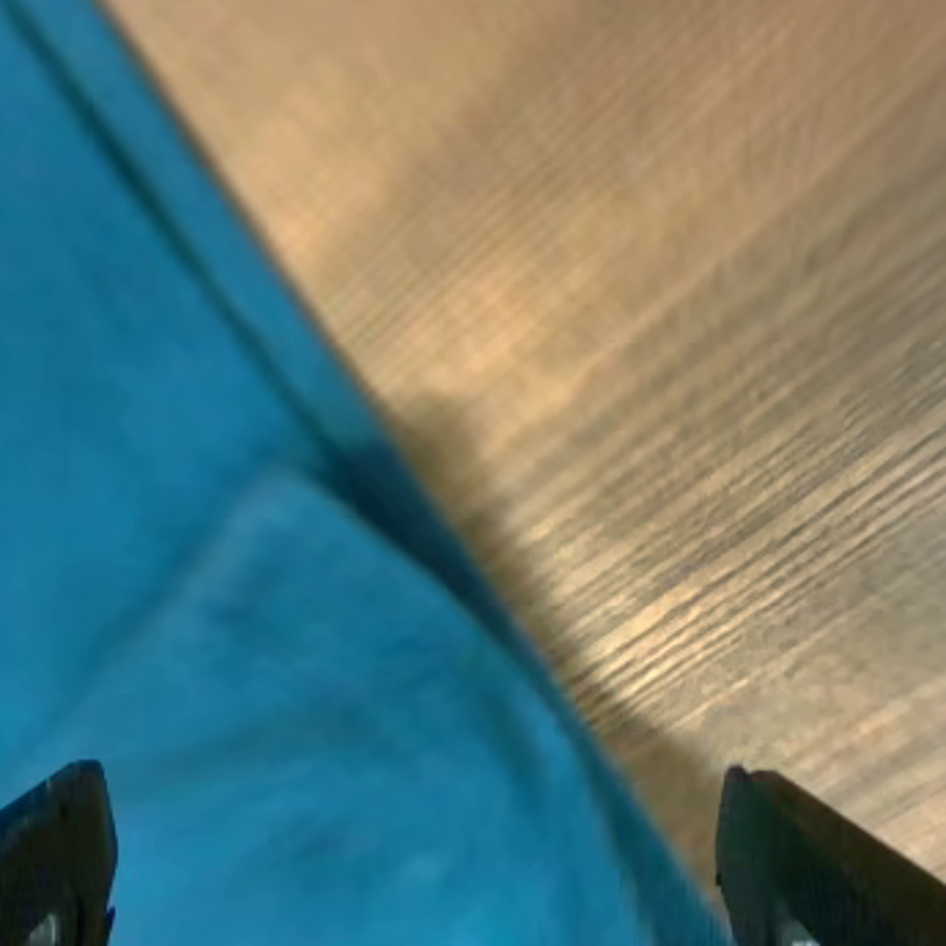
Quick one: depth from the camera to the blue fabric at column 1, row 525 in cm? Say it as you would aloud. Nineteen centimetres.
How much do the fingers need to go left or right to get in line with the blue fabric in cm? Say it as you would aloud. Left nine centimetres.
